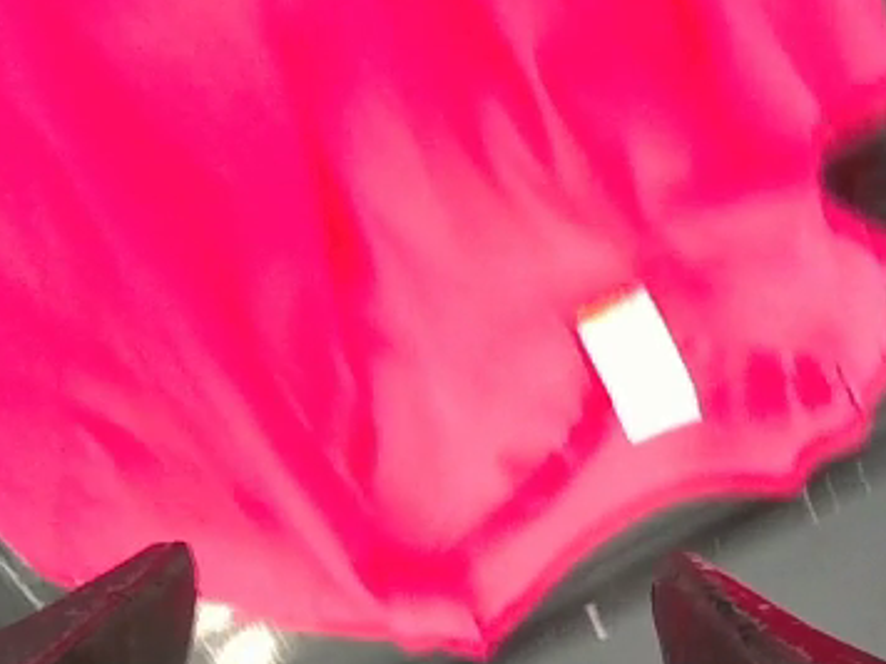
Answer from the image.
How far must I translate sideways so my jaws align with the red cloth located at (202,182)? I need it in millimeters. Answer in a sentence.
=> The sideways correction needed to align the end effector with the red cloth located at (202,182) is 62 millimeters left.
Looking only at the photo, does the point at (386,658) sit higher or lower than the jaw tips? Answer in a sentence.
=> The point at (386,658) is lower in the photo.
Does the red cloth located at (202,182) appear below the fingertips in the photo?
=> No.
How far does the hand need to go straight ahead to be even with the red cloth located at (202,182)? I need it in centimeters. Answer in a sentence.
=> Projected onto the approach axis, the distance from the fingertips to the red cloth located at (202,182) comes to 14.1 centimeters.
